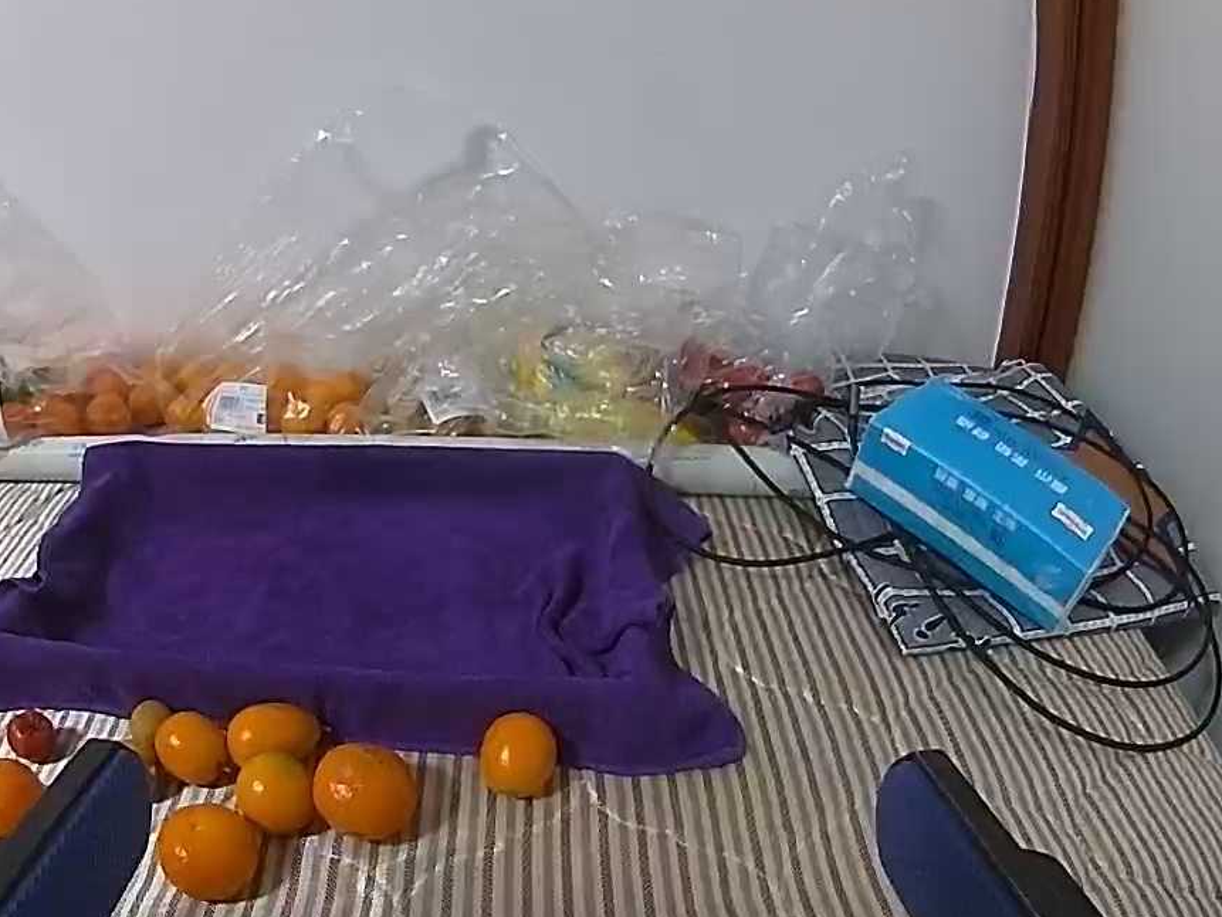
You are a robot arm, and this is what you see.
Measuring x from the photo's centre, increasing to the left, is the orange at [365, 789]'s horizontal error positive or negative?
positive
To slide the orange at [365, 789] to the horizontal centre of the photo, which way should it move, right or left?
right
With x growing to the right, is centre_x minus the purple towel at [427, 591]'s x greater than zero?
yes
